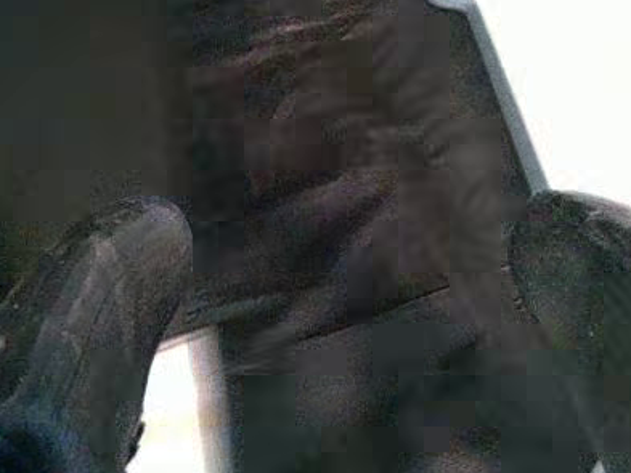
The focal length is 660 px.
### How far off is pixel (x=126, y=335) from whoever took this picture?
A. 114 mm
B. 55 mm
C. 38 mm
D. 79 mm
D.

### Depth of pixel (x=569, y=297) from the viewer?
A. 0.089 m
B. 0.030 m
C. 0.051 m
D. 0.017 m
A.

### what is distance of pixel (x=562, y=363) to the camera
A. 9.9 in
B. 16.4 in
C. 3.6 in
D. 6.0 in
C.

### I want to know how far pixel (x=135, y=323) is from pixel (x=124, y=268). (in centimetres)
0.7 cm

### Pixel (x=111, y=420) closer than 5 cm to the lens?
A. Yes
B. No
B.

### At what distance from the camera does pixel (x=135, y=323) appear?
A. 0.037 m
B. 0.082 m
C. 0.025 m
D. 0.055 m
B.

